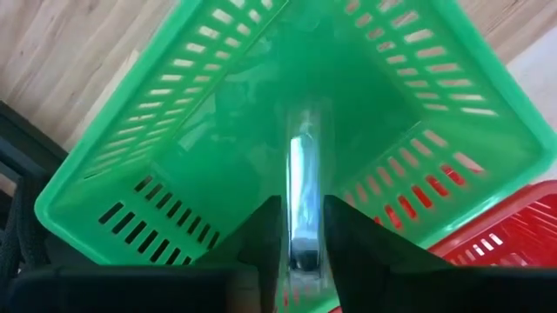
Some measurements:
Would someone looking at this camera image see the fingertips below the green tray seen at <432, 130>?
yes
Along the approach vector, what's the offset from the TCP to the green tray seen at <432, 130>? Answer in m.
0.033 meters
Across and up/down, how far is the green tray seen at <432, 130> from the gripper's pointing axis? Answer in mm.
61 millimeters right, 23 millimeters up
